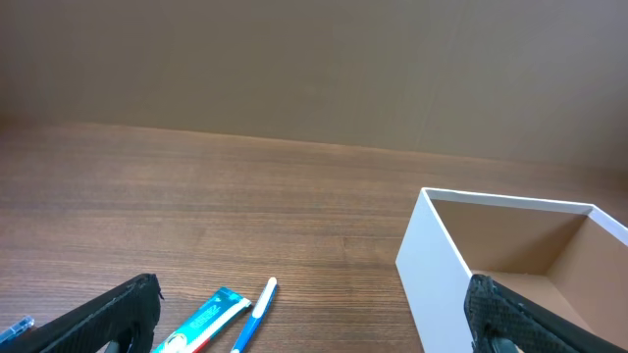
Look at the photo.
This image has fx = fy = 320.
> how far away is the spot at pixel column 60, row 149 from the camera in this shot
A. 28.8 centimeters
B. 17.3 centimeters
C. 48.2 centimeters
C
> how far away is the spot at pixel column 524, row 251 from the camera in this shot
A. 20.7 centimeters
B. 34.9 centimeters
B
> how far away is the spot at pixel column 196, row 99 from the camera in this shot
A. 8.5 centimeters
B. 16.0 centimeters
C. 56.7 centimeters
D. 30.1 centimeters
C
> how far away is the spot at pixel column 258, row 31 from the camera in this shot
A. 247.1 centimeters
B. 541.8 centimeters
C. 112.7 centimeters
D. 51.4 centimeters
D
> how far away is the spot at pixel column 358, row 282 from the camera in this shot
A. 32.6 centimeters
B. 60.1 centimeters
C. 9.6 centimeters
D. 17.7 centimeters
A
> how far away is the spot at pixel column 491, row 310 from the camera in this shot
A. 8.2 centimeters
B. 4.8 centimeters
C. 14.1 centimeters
A
